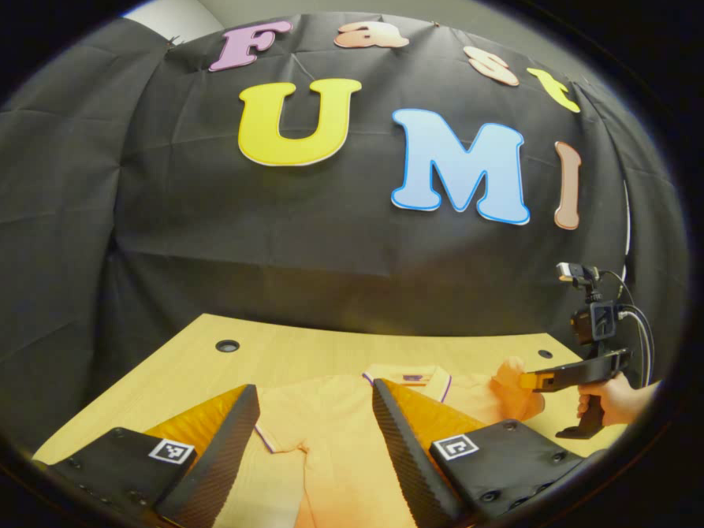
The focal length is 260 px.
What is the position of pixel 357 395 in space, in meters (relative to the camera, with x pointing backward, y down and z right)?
(-0.398, 0.266, 0.018)

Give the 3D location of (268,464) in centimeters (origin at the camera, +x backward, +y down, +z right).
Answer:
(-21.5, 29.9, -9.5)

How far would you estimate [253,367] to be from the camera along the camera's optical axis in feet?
1.441

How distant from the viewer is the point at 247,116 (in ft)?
1.841

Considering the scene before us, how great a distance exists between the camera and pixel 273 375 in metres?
0.427

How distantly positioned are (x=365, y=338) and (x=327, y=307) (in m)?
0.137

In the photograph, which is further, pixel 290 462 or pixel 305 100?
pixel 305 100

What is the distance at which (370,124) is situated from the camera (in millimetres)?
580

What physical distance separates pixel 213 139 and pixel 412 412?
803 millimetres

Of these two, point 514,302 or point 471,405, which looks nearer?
point 471,405

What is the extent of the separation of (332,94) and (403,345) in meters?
0.798

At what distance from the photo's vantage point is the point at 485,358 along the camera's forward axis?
1.823 feet

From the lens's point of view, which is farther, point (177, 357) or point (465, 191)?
point (465, 191)

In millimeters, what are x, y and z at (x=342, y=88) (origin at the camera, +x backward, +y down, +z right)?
(-558, -571, -1)

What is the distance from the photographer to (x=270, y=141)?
58.0 centimetres

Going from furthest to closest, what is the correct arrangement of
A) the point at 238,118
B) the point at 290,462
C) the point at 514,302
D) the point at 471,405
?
the point at 514,302 > the point at 238,118 > the point at 471,405 > the point at 290,462

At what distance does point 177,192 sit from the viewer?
58.7 cm

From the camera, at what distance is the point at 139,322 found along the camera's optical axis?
652mm

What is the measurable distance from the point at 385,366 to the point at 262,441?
310mm

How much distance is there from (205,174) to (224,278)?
348 millimetres

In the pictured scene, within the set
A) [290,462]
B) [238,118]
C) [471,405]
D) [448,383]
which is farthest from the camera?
[238,118]

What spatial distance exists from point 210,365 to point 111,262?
26.10 inches

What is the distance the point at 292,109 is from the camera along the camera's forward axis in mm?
568
